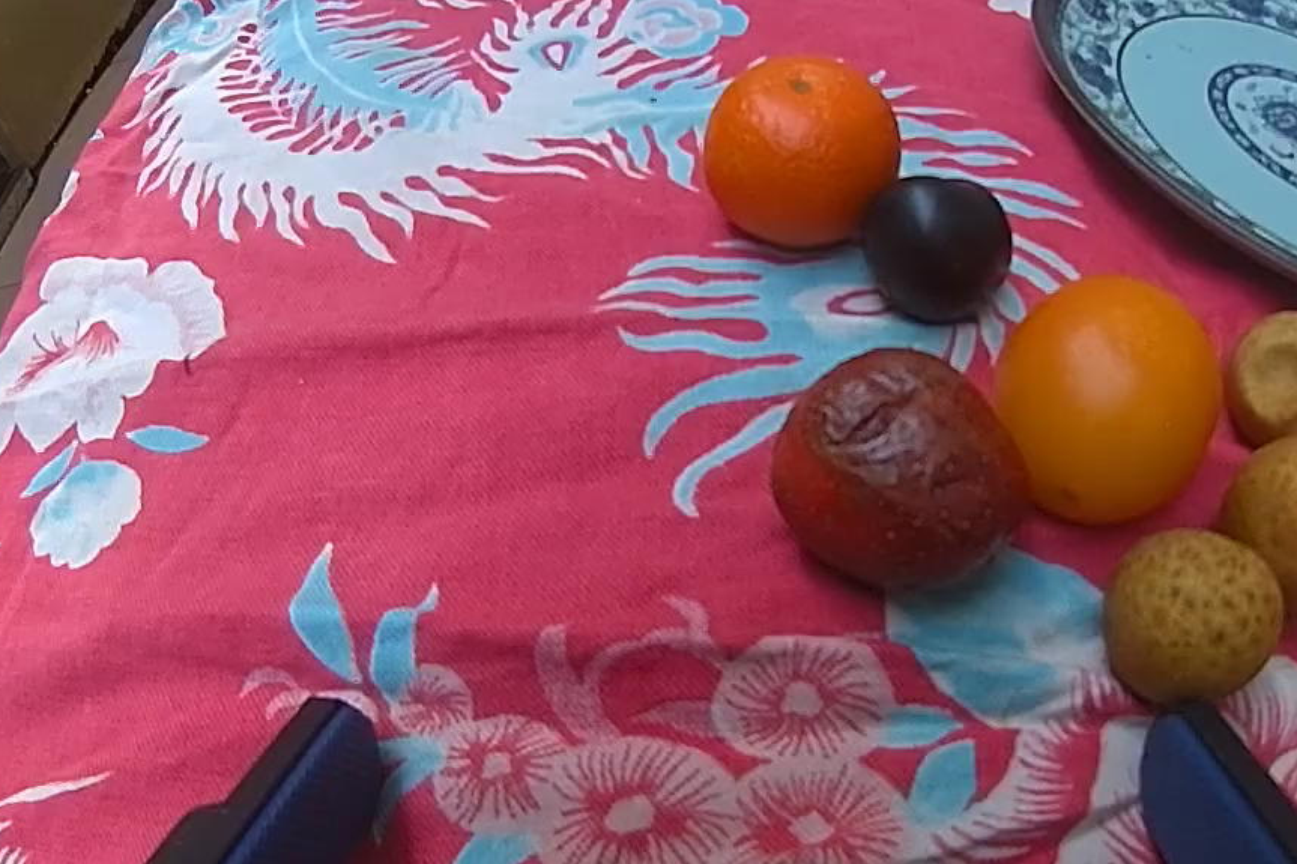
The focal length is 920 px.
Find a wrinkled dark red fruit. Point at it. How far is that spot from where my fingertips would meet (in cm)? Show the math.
Where the fingertips would meet: pixel (752, 690), depth: about 13.1 cm
Wrinkled dark red fruit: pixel (899, 475), depth: about 10.8 cm
Ahead = object depth - fingertip depth = 10.8 - 13.1 = -2.3 cm
Right of the fingertips: about 1.7 cm
Down from the fingertips: about -3.2 cm
Straight-line distance = sqrt(ahead^2 + right^2 + down^2) = sqrt((-2.3)^2 + 1.7^2 + (-3.2)^2) = 4.3 cm
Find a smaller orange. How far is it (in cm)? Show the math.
Position in the image: (798, 143)
Opposite edges: (702, 151), (899, 151)
Span in the image = 899 - 702 = 197 px
Real span: about 3.3 cm
Distance = focal length * real span / span in the image = 920 * 3.3 / 197 = 15.4 cm
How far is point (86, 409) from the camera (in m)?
0.142
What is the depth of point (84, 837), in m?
0.100
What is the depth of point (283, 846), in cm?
8.2
